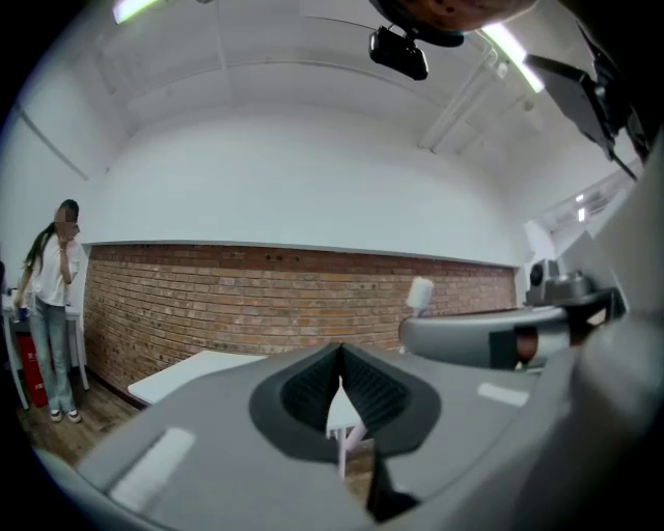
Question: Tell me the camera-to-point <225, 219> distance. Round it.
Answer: Around 82 centimeters.

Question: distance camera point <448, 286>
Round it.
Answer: I'd say 119 centimeters.

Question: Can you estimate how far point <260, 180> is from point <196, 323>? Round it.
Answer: Straight line: 101 centimeters.

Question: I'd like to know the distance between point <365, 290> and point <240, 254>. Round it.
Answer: roughly 86 centimeters

